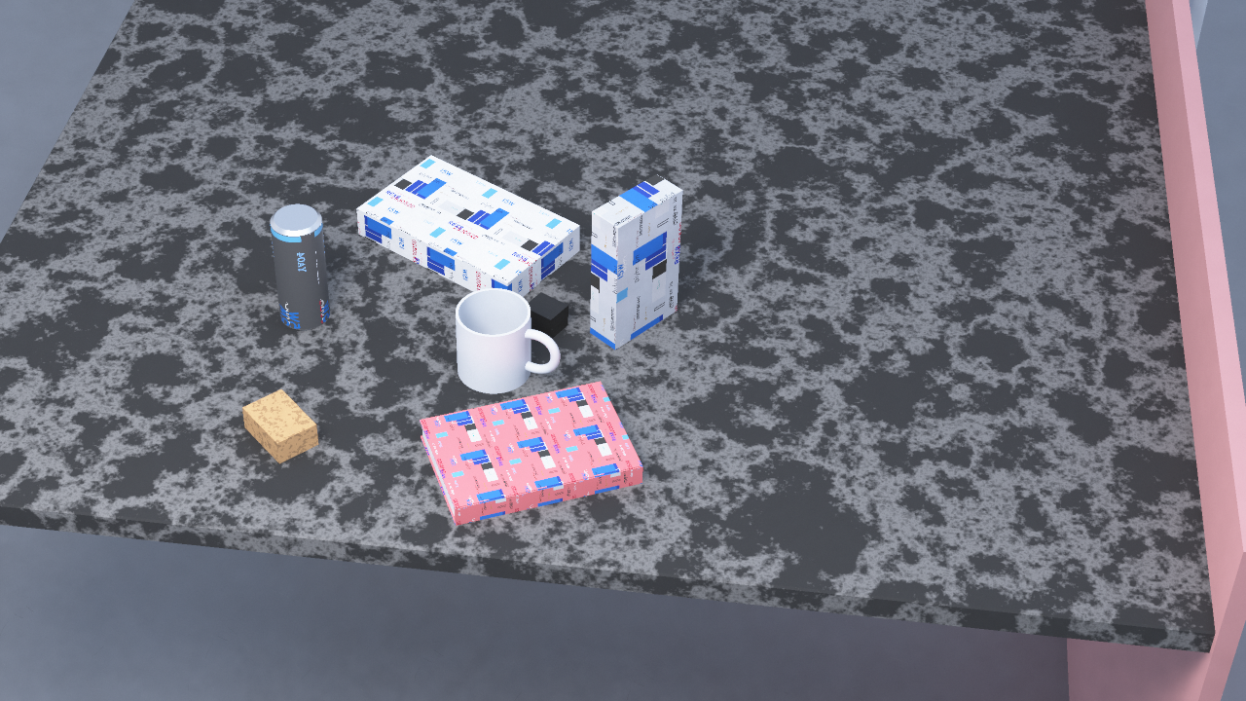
Query: What's the camera depth reading for point [19, 258]? Roughly is fine.
Result: About 2.4 m.
Query: The box at pixel [280, 425] — depth? Roughly is fine.
Result: About 2.1 m.
Query: What depth does the camera see the can at pixel [300, 267] at? Roughly is fine.
Result: About 2.2 m.
Query: Estimate the true distance between the can at pixel [300, 267] and the mug at pixel [497, 342]. Roughly is fine.
Result: About 0.2 m.
